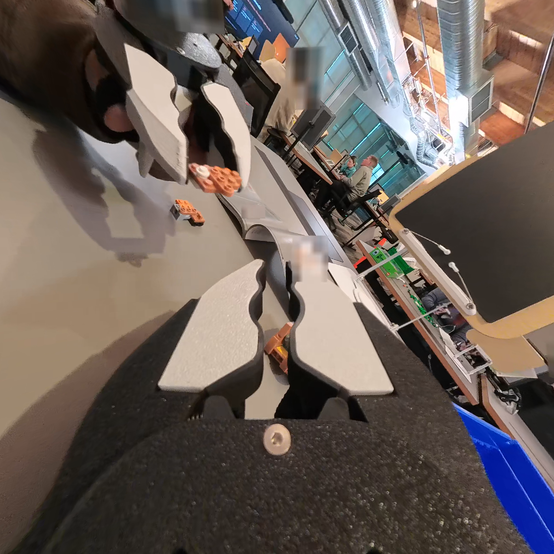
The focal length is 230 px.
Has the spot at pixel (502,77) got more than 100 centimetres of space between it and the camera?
Yes.

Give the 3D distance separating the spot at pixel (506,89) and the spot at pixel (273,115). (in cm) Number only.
392.2

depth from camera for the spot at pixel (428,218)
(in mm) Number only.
512

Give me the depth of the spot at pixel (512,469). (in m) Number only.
0.293

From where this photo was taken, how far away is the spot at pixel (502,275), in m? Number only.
0.432

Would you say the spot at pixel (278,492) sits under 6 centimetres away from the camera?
Yes.

